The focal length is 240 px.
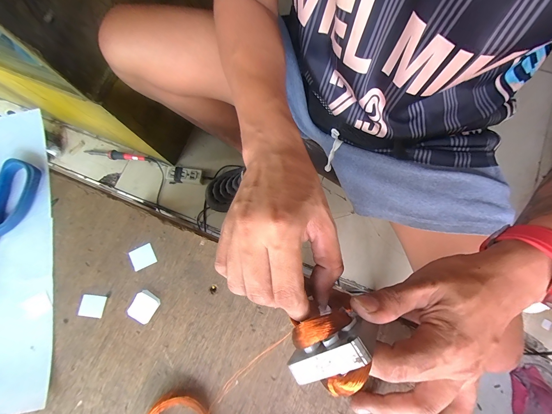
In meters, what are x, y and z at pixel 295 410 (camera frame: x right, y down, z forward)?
(0.016, 0.171, 0.203)

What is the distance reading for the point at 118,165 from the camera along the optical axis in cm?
79.3

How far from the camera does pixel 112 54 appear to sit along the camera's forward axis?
348 mm

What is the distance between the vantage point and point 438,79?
0.230m

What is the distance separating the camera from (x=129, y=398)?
0.685ft

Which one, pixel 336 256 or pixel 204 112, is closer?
pixel 336 256

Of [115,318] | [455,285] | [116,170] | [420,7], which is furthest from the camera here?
[116,170]

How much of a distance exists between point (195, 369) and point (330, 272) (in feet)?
0.487

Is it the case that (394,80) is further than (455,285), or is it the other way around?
(394,80)

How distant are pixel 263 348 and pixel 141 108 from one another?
0.577 meters

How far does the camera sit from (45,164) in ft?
0.839

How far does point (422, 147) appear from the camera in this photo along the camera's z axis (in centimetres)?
36.8

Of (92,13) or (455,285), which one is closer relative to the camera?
(455,285)

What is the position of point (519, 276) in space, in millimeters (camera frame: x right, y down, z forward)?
(181, 52, 180)

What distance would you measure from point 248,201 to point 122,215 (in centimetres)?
15.1

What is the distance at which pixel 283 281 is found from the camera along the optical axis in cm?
15.4

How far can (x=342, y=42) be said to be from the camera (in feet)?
0.805

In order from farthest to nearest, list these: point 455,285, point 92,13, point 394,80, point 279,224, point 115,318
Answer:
point 92,13 → point 394,80 → point 115,318 → point 455,285 → point 279,224

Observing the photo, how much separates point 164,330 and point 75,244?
0.123 meters

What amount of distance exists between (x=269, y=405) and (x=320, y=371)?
8.8cm

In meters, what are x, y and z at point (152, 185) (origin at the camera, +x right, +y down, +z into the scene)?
(-0.390, -0.069, 0.765)

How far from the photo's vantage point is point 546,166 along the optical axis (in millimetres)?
749

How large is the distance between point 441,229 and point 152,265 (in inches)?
15.20
